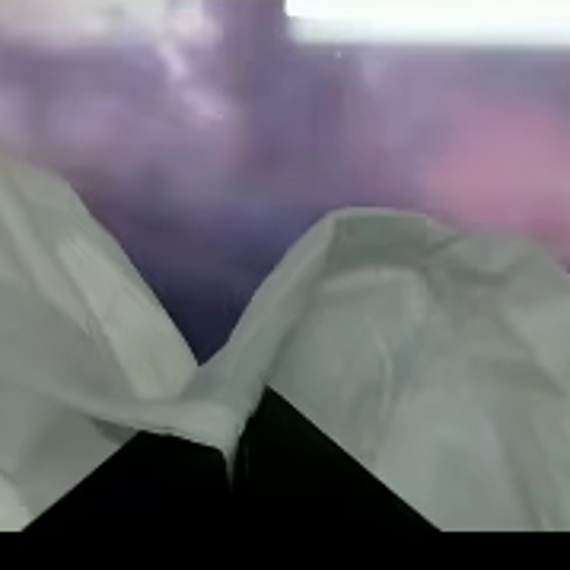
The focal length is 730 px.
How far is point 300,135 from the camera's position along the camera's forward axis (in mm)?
364

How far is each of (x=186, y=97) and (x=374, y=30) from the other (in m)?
0.097

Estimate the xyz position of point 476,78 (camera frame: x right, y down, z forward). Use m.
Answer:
(0.090, -0.098, 0.358)

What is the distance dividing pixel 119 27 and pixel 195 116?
6.2cm

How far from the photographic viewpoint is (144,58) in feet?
1.214

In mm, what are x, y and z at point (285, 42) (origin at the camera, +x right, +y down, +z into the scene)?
(0, -119, 365)

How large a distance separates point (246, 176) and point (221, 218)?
0.079 ft

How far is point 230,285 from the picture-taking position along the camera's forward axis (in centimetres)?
36.6

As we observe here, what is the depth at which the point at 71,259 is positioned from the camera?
0.336 meters

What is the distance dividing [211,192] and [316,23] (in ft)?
0.317

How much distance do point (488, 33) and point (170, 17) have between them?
155mm

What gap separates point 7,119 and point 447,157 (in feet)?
0.737

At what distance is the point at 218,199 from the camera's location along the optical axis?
1.204ft

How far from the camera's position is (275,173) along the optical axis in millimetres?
365

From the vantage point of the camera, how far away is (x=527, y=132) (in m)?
0.356

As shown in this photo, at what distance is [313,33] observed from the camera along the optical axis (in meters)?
0.364

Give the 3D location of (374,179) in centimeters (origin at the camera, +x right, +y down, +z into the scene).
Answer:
(4.3, -5.1, 36.0)

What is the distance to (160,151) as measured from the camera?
369 millimetres
